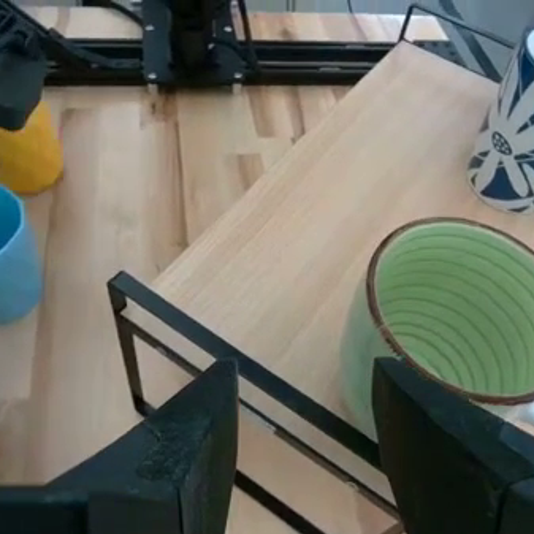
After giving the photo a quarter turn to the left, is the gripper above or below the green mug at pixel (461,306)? below
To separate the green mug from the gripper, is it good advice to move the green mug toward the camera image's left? no
